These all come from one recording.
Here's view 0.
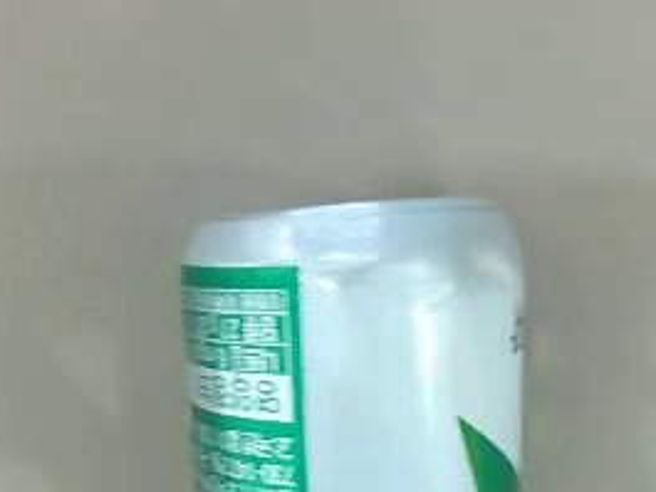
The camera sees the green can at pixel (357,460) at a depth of 4.4 inches.
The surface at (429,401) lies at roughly 4.5 inches from the camera.
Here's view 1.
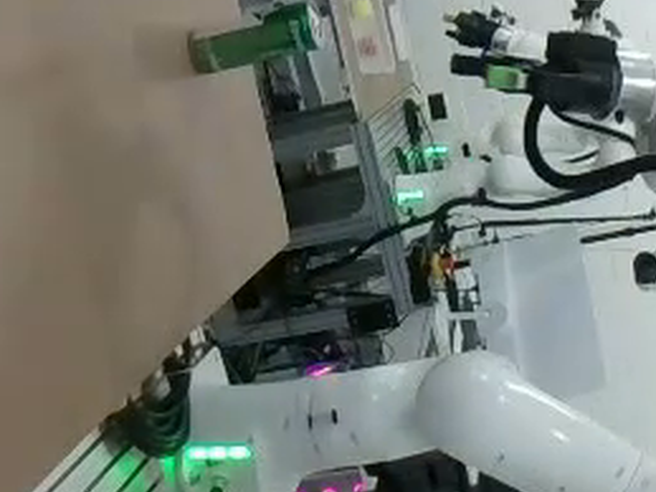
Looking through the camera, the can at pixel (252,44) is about 37.7 inches away.
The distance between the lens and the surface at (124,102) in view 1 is 31.1 inches.
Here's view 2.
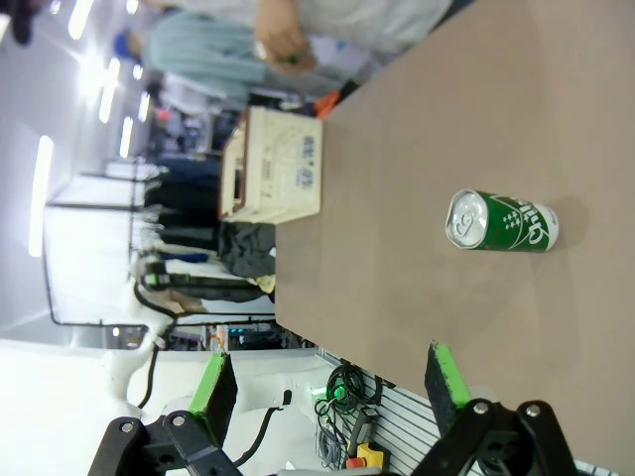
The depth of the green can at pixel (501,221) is 11.3 inches.
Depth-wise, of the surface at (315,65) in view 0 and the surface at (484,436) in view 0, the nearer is the surface at (484,436) in view 0.
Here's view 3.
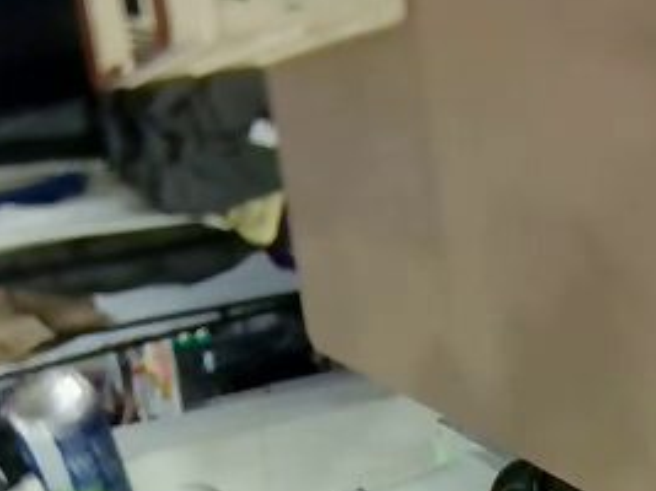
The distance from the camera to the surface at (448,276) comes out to 29.1 inches.
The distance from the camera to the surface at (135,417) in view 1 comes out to 37.4 inches.
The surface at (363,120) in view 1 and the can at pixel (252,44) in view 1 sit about 67.6 inches from each other.
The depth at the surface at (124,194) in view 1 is 30.1 inches.
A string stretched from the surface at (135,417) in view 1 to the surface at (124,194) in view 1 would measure 11.5 inches.
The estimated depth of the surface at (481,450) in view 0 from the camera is 4.6 inches.
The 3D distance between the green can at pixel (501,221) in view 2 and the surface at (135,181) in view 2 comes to 88.1 inches.
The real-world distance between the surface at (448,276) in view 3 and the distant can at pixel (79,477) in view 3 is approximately 14.5 inches.
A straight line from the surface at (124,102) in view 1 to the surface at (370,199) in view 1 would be 79.1 inches long.
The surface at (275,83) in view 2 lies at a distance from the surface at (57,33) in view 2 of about 89.8 inches.
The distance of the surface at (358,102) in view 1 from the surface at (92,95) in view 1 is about 75.6 inches.
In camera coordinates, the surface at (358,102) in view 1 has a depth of 102.8 inches.
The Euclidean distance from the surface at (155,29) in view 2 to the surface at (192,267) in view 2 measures 49.2 inches.
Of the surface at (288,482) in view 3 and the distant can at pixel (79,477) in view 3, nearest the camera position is the distant can at pixel (79,477) in view 3.
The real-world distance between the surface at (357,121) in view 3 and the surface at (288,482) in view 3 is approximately 52.6 inches.
